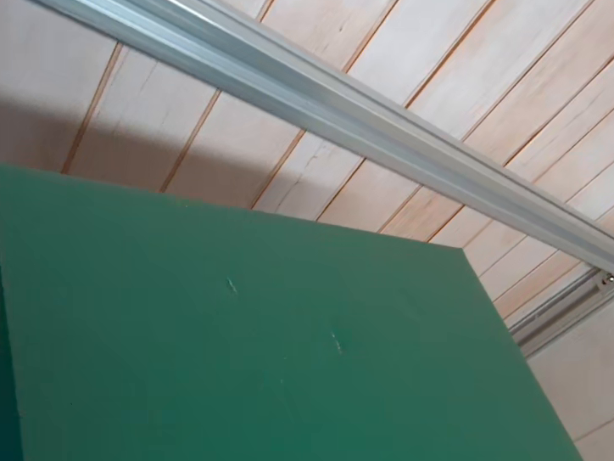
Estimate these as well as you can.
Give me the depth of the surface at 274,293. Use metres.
0.221 m
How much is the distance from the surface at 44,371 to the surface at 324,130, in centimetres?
25.4 cm
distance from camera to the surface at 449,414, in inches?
9.0 in
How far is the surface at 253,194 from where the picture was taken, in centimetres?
45.5 cm
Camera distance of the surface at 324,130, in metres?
0.372 m
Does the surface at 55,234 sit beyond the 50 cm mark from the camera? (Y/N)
N
